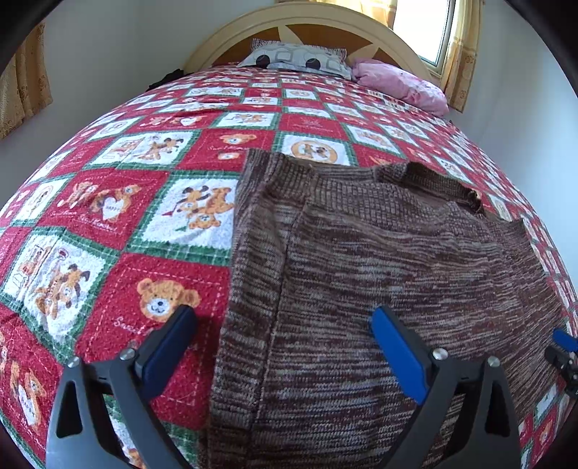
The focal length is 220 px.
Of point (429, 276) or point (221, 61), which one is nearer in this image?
point (429, 276)

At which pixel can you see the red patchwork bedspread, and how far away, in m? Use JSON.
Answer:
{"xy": [119, 223], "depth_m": 0.139}

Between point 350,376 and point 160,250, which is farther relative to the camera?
point 160,250

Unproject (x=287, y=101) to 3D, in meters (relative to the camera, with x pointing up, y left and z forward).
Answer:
(0.309, -0.011, 0.400)

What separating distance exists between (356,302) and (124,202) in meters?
0.192

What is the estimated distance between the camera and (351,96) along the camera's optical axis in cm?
55.4

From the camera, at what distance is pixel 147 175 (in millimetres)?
178

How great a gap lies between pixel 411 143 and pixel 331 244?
0.347 m

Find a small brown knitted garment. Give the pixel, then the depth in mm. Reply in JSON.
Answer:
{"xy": [379, 275], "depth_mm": 120}

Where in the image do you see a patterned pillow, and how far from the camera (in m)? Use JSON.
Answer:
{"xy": [296, 59], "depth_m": 0.842}

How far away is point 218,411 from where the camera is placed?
6.4 cm

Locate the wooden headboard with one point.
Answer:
(307, 21)

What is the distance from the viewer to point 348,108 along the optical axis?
42.9cm

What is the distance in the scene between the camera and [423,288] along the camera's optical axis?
116mm

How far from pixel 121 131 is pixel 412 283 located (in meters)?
0.414

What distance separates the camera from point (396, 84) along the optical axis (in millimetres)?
794

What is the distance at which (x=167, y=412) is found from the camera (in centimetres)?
6.9

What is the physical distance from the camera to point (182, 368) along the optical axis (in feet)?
0.283

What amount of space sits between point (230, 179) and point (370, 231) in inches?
4.71

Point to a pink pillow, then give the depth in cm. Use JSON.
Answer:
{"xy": [401, 85], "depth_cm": 78.7}

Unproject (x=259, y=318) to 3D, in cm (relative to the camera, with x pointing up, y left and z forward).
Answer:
(-3.2, 1.0, 9.2)

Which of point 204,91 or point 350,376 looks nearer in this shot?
point 350,376
